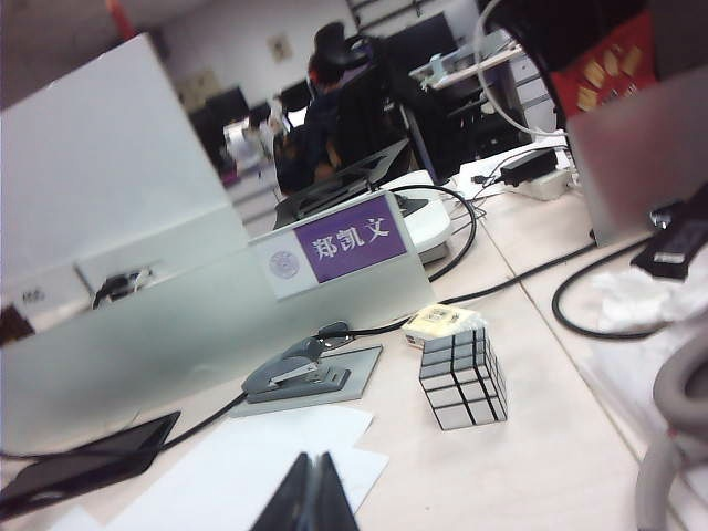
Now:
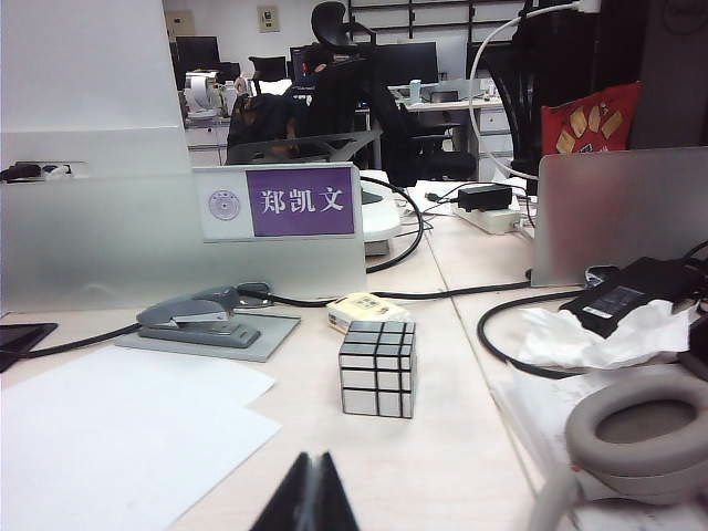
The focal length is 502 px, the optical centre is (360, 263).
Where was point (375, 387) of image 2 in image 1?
[463, 400]
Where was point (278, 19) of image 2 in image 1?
[289, 45]
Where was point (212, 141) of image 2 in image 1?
[265, 184]
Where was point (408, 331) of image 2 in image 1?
[479, 338]
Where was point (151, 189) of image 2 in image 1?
[219, 271]
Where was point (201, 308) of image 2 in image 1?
[292, 365]
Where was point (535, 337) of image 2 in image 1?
[612, 303]
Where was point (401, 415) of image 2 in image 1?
[495, 419]
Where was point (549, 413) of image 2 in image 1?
[639, 379]
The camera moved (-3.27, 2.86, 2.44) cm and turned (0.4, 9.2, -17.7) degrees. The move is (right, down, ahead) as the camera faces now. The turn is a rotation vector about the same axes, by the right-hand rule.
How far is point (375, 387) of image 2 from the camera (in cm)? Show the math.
Same point in image 1: (463, 400)
Lens distortion: small
Without the rotation = (463, 400) rotated by (-0.4, -9.2, 17.7) degrees = (336, 414)
Parallax in x = 336 − 375 = -39 px
Pixels from centre = 336 − 360 = -24 px
Depth = (focal length × move right − pixels from centre × move ahead) / parallax = (502 × (-3.27) − (-24) × 2.44) / (-39) = (-1641.54 − (-58.56)) / (-39) = -1582.98 / (-39) = 40.6 cm
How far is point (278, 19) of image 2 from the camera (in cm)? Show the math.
Same point in image 1: (289, 45)
Lens distortion: small
Without the rotation = (289, 45) rotated by (-0.4, -9.2, 17.7) degrees = (278, 20)
Parallax in y = 20 − 19 = 1 px, too small to triangulate
Depth ≈ 625.1 cm
